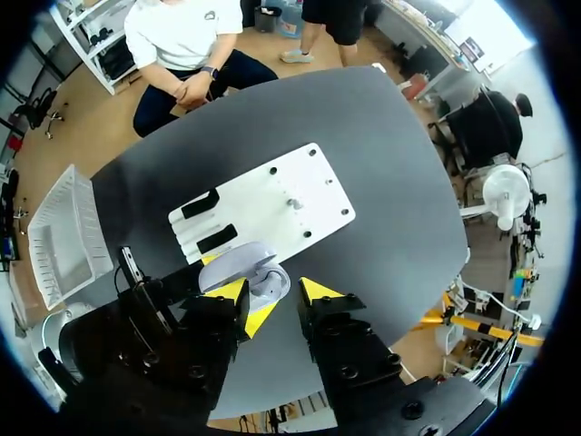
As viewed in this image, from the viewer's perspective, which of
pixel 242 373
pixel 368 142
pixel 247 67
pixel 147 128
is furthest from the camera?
pixel 247 67

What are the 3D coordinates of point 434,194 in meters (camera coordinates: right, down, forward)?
(0.401, -0.044, 0.380)

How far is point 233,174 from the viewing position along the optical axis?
0.323m

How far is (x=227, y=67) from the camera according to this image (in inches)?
24.21

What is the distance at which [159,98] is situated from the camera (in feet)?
1.884

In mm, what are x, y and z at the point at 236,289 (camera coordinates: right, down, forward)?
(-24, 42, 97)

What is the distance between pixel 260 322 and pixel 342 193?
27.6 cm

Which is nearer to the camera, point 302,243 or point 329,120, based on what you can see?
point 302,243

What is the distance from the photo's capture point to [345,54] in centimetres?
134.0

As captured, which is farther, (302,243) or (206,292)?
(302,243)

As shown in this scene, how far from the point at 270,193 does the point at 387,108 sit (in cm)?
38.5

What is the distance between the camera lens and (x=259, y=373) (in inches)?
11.20

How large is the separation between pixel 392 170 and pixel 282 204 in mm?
261

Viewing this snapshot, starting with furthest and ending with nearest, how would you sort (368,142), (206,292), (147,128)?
(147,128)
(368,142)
(206,292)

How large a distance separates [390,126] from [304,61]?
52.44 inches

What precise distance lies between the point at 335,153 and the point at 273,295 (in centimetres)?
31.1

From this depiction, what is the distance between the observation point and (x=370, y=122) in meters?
0.374

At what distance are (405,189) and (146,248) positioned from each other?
546 millimetres

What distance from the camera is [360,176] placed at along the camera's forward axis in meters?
0.352

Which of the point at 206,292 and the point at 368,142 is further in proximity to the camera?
the point at 368,142

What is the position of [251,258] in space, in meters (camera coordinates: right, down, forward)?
(-0.015, 0.024, 0.097)

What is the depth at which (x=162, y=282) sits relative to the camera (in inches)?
4.31

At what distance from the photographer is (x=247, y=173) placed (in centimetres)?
31.8
